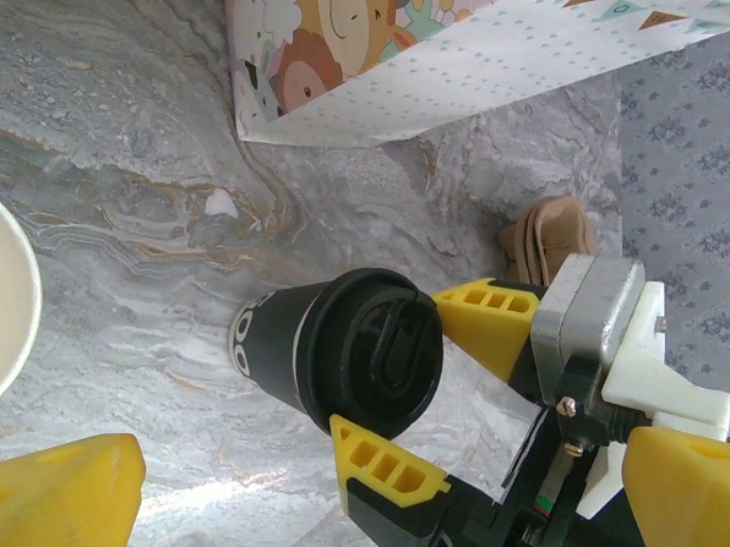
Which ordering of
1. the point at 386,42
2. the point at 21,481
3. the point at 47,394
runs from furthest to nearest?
the point at 47,394 > the point at 386,42 > the point at 21,481

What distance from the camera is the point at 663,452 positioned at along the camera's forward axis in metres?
0.080

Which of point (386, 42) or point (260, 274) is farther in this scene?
point (260, 274)

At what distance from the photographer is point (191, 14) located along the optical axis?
298 mm

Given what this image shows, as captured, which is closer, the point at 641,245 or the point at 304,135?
the point at 304,135

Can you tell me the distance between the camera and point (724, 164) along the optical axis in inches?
25.48

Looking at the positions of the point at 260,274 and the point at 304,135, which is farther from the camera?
the point at 260,274

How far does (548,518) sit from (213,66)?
0.305 m

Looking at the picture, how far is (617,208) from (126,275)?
633mm

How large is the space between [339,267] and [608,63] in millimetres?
216

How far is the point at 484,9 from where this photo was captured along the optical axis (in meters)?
0.168

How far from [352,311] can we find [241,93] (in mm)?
164

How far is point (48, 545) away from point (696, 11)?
0.801 ft

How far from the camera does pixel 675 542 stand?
0.253ft

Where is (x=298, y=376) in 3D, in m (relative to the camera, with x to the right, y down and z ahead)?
(-0.030, 0.047, 0.218)

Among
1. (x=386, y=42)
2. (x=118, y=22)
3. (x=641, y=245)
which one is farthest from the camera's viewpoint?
(x=641, y=245)

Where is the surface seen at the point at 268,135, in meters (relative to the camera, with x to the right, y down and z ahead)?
(-0.061, -0.088, 0.309)

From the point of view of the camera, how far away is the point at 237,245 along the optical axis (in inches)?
12.37

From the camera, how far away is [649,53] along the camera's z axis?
0.732 feet

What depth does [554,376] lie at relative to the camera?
145 mm

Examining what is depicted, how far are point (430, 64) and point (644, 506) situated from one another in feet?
0.611

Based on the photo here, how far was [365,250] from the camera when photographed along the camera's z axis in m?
0.381

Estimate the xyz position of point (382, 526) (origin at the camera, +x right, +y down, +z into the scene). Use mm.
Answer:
(7, 94, 177)
